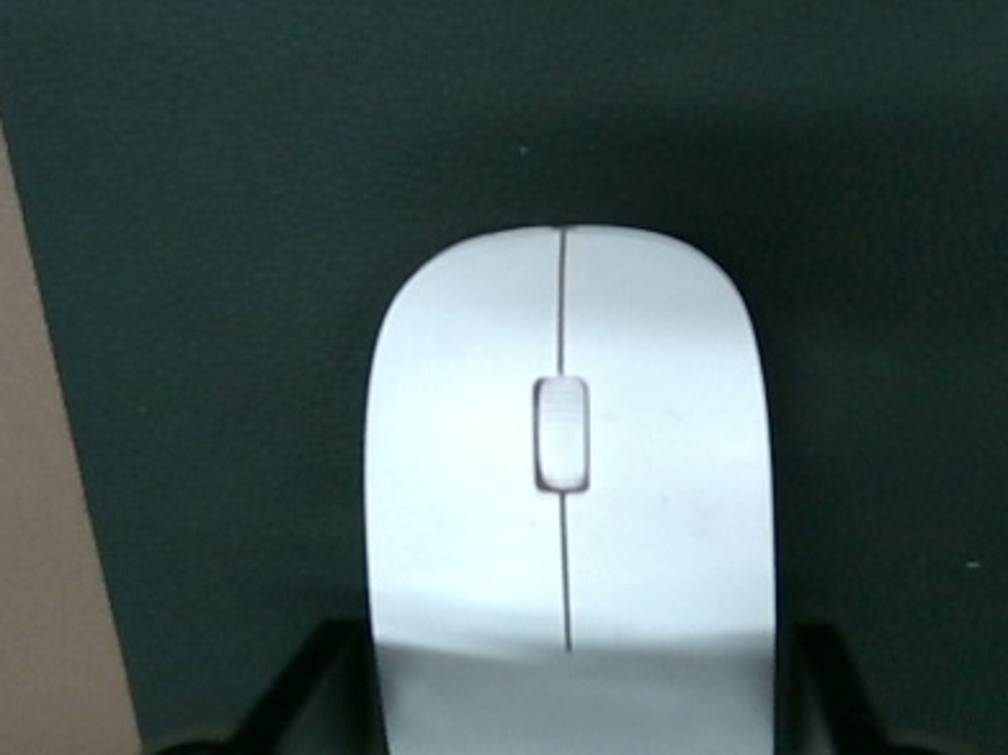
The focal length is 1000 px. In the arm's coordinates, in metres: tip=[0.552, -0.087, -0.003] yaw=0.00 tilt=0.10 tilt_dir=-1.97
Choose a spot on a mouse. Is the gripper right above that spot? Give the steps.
Mouse: at (571, 493)
Going straight down, the gripper lands at: (577, 703)
Gap right in the picture: about 0.003 m
Gap up in the picture: about 0.045 m
Picture right, in the arm's axes = (cos(yaw), sin(yaw)) = (cos(0.00), sin(0.00)) = (1.000, 0.000)
Picture up, in the arm's axes = (-sin(yaw), cos(yaw)) = (0.000, 1.000)
Move = gap right * picture right + gap up * picture up = 0.003 * (1.000, 0.000) + 0.045 * (0.000, 1.000) = (0.003, 0.045) m
Target = tip + move = (0.552, -0.087) + (0.003, 0.045) = (0.555, -0.042) m
Length of the move = sqrt(0.003^2 + 0.045^2) = 0.045 m
Lined up (within 0.02 m)? 0.045 >= 0.02, so no
